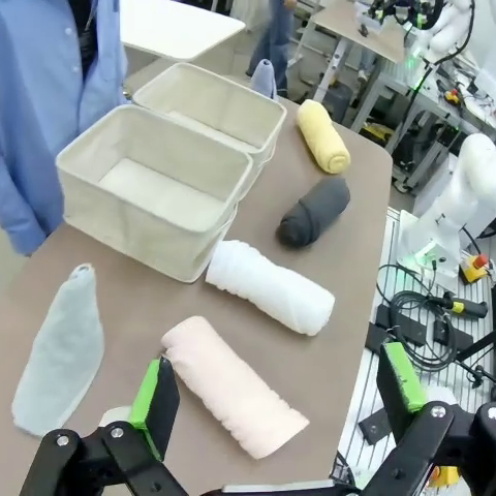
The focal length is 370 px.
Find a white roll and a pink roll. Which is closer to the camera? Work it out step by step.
White roll: at (270, 288), depth ≈ 58.1 cm
Pink roll: at (234, 395), depth ≈ 46.8 cm
Comparison: 46.8 < 58.1
Answer: pink roll
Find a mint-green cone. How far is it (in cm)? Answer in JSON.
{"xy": [61, 357], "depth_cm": 39.4}
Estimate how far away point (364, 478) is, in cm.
61.8
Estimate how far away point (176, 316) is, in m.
0.59
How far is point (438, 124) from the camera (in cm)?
228.1
